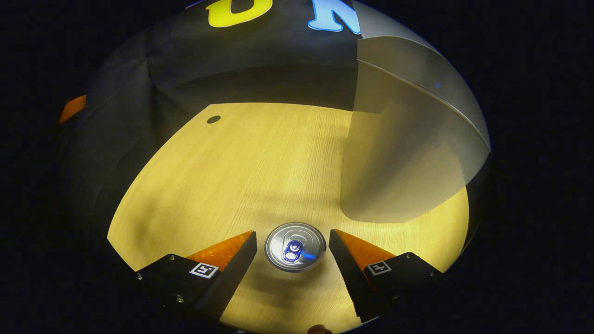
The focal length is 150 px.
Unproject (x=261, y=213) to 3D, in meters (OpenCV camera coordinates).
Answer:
(-0.055, 0.082, 0.240)

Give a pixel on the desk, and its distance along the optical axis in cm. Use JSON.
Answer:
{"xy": [259, 167], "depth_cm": 30.0}

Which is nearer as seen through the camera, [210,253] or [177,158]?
[210,253]

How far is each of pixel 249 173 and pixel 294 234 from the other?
198mm

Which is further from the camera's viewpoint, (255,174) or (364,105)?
(255,174)

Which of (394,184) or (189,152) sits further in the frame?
(189,152)

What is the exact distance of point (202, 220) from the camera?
0.224 metres

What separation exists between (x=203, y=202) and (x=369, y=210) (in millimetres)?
293

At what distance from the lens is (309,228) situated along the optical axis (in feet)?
0.426

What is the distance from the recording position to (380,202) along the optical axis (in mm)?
158

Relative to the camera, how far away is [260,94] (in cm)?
45.7

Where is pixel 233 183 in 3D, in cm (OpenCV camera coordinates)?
(-11.9, 2.9, 27.6)

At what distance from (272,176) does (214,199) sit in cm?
12.7

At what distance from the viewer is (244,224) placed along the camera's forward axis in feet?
0.740

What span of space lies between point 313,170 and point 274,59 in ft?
1.351

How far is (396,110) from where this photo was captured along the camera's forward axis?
0.258ft

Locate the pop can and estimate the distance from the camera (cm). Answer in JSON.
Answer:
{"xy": [294, 246], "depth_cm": 11.8}

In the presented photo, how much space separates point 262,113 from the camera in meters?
0.432

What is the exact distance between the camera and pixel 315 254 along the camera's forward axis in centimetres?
11.4
